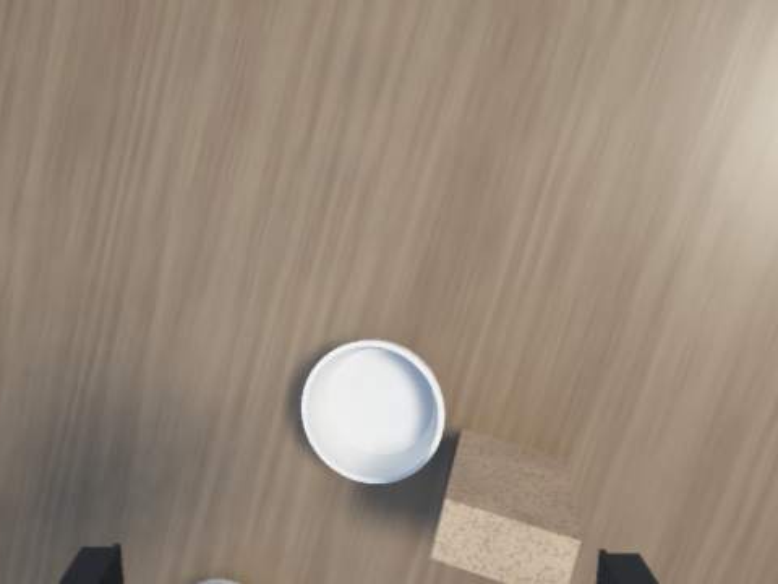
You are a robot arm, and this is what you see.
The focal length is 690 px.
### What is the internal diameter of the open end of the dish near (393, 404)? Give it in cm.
~6.8 centimetres

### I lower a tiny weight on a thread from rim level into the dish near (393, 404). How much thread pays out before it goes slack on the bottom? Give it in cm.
~2.3 centimetres

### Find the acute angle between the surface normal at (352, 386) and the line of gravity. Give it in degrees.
~0°

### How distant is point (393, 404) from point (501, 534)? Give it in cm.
~11.2 centimetres

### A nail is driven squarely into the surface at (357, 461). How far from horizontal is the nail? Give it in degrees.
~14°

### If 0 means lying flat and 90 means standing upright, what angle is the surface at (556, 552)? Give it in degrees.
~0°

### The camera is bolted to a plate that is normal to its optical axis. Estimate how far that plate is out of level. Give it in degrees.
~11°

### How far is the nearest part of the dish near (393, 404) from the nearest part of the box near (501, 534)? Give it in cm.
~0.9 centimetres

